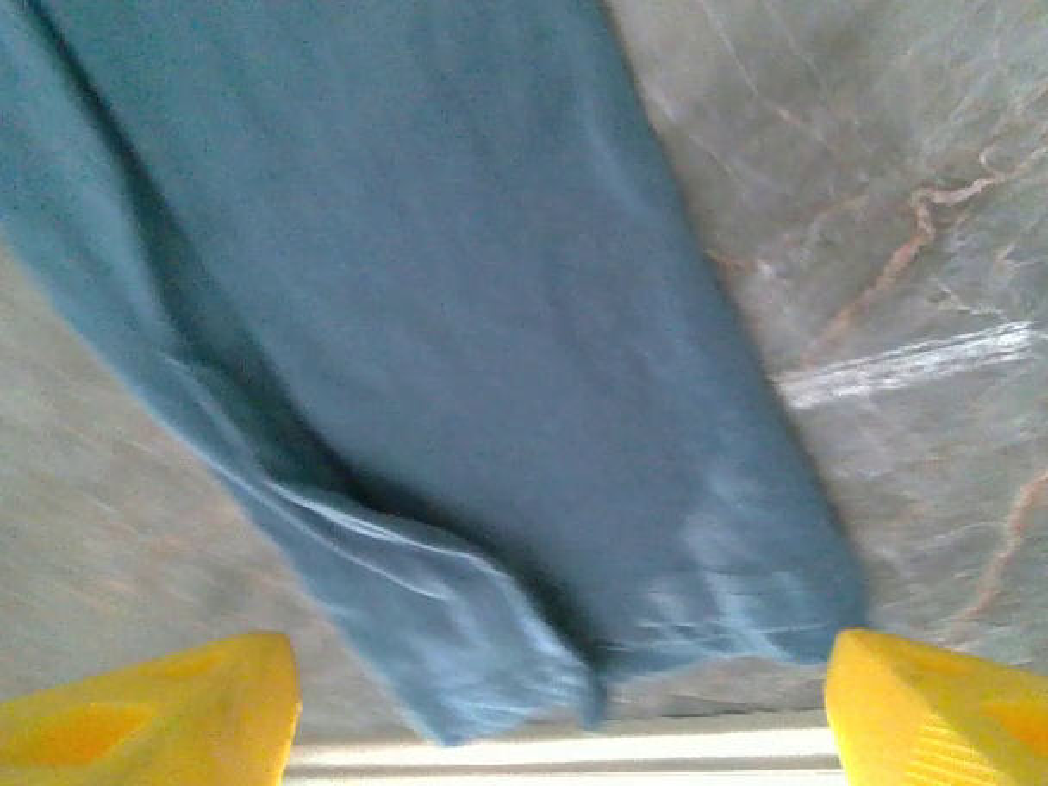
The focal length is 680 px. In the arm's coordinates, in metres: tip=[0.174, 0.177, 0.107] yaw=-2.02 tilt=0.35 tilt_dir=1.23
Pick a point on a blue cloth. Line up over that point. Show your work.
Blue cloth: pixel (373, 240)
Where the gripper would land: (685, 384)
Error right in the image ≈ -0.086 m
Error up in the image ≈ 0.031 m
Image right, in the arm's axes = (cos(yaw), sin(yaw)) = (cos(-2.02), sin(-2.02)) = (-0.434, -0.901)
Image up, in the arm's axes = (-sin(yaw), cos(yaw)) = (0.901, -0.434)
Move = error right × image right + error up × image up = -0.086 × (-0.434, -0.901) + 0.031 × (0.901, -0.434) = (0.065, 0.064) m
Target = tip + move = (0.174, 0.177) + (0.065, 0.064) = (0.239, 0.241) m
Distance to move = √(0.065² + 0.064²) = 0.091 m
Lined up to begin with (within 0.02 m)? 0.091 ≥ 0.02, so no
